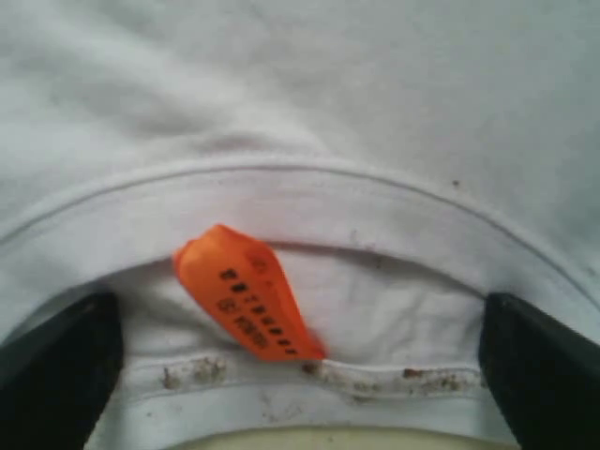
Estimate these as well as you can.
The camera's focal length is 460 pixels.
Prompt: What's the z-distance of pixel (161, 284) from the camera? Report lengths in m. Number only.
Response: 0.107

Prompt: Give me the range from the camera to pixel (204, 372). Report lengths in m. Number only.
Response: 0.120

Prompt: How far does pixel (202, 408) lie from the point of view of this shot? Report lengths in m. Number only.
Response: 0.126

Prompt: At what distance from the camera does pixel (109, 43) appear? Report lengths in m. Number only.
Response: 0.093

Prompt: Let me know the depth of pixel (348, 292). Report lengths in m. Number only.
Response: 0.111

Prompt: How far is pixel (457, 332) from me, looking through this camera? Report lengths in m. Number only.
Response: 0.121

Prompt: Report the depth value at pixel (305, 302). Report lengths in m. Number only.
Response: 0.109

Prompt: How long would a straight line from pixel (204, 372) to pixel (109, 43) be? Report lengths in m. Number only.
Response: 0.081

